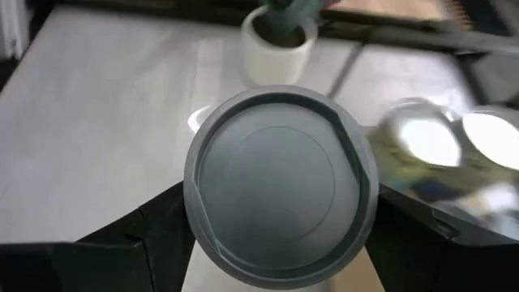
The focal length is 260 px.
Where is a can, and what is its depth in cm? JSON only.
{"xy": [279, 186], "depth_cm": 9.6}
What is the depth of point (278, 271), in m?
0.09
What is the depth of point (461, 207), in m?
0.24
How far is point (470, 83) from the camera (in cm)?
48.2
